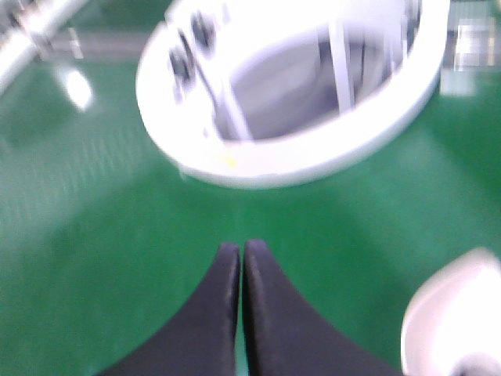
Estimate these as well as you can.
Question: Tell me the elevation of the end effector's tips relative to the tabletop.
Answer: 35.3cm

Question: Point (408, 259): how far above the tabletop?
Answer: 0.0cm

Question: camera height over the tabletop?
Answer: 46.2cm

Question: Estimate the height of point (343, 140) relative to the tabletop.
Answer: 3.6cm

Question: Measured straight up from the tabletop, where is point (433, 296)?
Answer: 3.2cm

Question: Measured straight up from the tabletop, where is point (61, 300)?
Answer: 0.0cm

